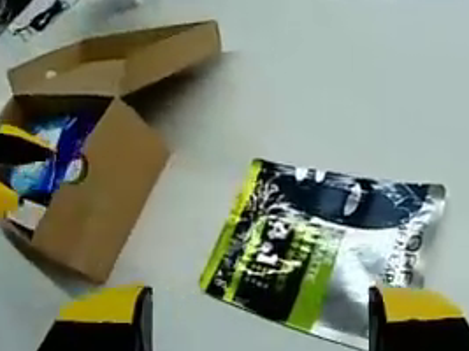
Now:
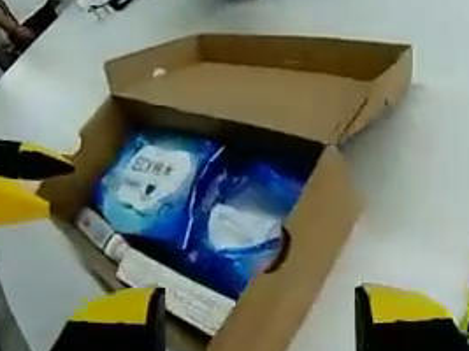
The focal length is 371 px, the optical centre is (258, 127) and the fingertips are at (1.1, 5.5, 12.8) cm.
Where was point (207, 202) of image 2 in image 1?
[64, 157]
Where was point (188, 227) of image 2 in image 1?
[52, 175]
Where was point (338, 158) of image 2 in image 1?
[126, 108]
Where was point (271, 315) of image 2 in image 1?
[85, 222]
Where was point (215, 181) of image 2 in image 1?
[70, 143]
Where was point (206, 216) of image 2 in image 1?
[64, 167]
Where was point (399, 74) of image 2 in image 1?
[192, 44]
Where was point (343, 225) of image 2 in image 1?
[149, 161]
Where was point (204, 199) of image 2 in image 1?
[62, 154]
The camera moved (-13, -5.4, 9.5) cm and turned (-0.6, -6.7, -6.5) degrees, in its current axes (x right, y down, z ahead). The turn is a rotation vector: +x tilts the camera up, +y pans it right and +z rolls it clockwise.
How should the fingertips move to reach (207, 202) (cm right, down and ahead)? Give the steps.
Match in image 1: (64, 157)
Lens distortion: too large to triangulate
Depth: about 30.1 cm
Right of the camera = (x - centre x) * depth / focal length = (207 - 258) * 30.1 / 371 = -4.1 cm
Down from the camera = (y - centre y) * depth / focal length = (202 - 127) * 30.1 / 371 = 6.1 cm
Offset = (right, down, depth) - fingertips = (-4.1, 6.1, 30.1) - (1.1, 5.5, 12.8) = (-5.2, 0.6, 17.3) cm
Would the fingertips close on that exact spot? no
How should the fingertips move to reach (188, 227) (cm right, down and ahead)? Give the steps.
Match in image 1: (52, 175)
Lens distortion: too large to triangulate
Depth: about 28.9 cm
Right of the camera: about -5.6 cm
Down from the camera: about 8.1 cm
Offset = (right, down, depth) - fingertips = (-5.6, 8.1, 28.9) - (1.1, 5.5, 12.8) = (-6.7, 2.6, 16.1) cm
Would the fingertips close on that exact spot? no
